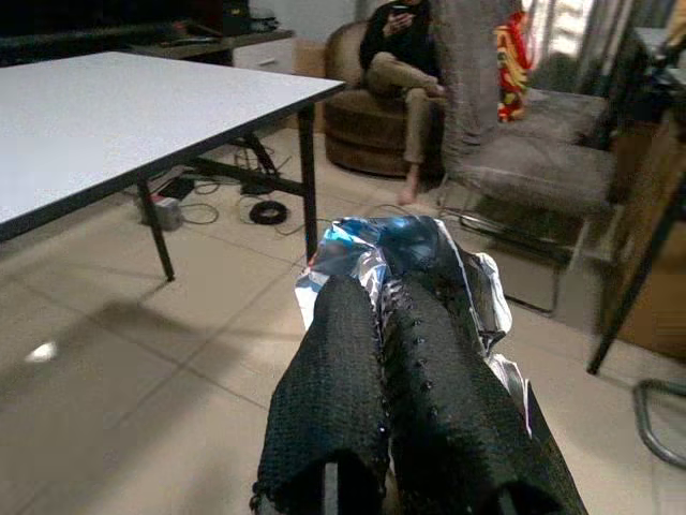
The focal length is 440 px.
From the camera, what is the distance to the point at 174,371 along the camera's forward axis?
1141 millimetres

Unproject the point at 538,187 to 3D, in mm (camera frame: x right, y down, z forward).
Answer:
(518, -176, 1152)

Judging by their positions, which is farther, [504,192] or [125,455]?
[504,192]

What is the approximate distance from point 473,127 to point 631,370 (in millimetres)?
805

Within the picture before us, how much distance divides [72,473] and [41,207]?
30.01 inches

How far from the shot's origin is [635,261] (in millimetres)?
1115

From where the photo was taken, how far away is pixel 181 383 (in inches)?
43.70

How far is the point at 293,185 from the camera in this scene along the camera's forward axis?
3.217 ft

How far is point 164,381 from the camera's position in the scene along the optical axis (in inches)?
43.90

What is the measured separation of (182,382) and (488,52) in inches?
50.93

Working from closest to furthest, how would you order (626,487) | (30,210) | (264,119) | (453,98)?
(30,210)
(264,119)
(626,487)
(453,98)

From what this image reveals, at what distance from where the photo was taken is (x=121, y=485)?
0.911 metres

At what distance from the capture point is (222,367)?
115.0 cm

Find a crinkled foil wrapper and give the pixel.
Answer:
[413,252]

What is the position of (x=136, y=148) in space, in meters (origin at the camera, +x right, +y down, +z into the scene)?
(-0.282, -0.142, 0.586)

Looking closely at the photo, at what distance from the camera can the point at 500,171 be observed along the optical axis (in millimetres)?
1213

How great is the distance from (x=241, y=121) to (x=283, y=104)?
0.393ft

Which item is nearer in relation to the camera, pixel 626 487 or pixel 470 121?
pixel 626 487
